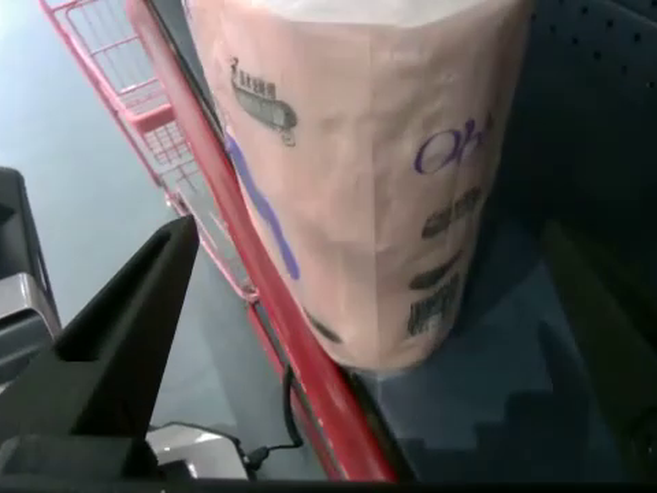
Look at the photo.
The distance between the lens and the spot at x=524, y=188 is 29.1 centimeters.
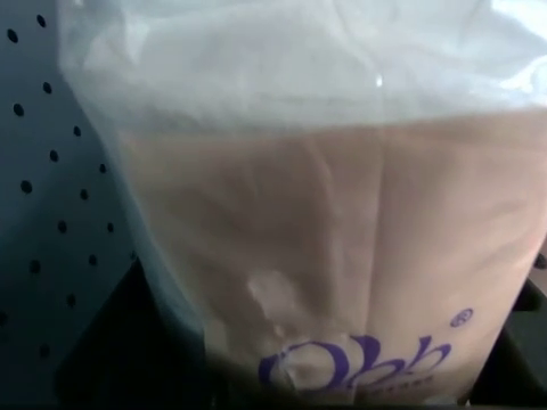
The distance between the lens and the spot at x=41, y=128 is 18.6 centimeters.
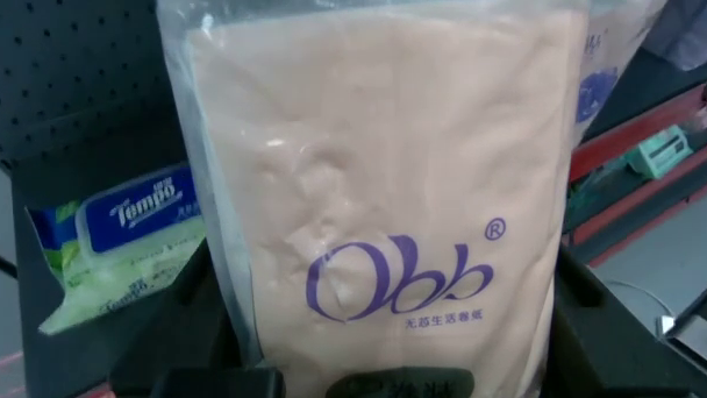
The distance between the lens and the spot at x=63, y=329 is 31.6 centimeters.
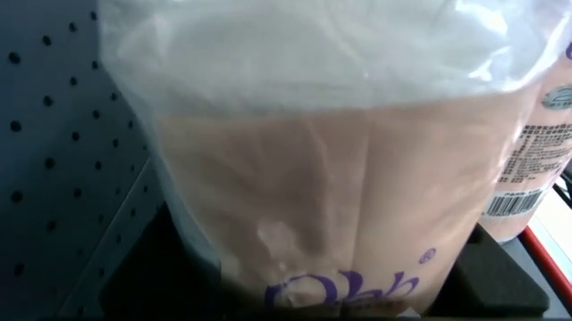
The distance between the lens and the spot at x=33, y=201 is 15.6 centimeters.
